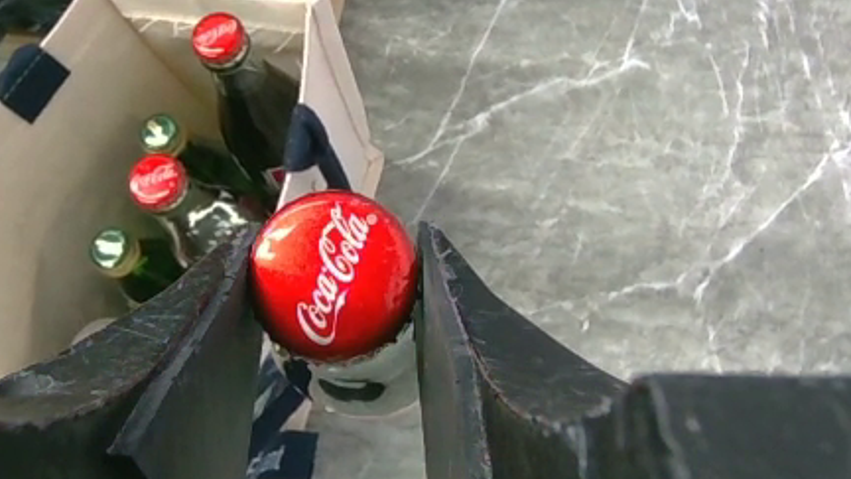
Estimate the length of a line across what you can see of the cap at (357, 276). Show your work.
Real size ≈ 2.6 cm
Edges: (251, 276), (416, 276)
Apparent size = 416 - 251 = 165 px
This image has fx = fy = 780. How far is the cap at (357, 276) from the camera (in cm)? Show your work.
Distance from the camera = focal length · real size / apparent size = 780 · 2.6 / 165 = 12.3 cm
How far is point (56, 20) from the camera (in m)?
0.647
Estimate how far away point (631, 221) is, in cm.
61.2
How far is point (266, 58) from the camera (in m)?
0.442
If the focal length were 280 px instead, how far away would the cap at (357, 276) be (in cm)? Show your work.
Distance from the camera = focal length · real size / apparent size = 280 · 2.6 / 165 = 4.4 cm
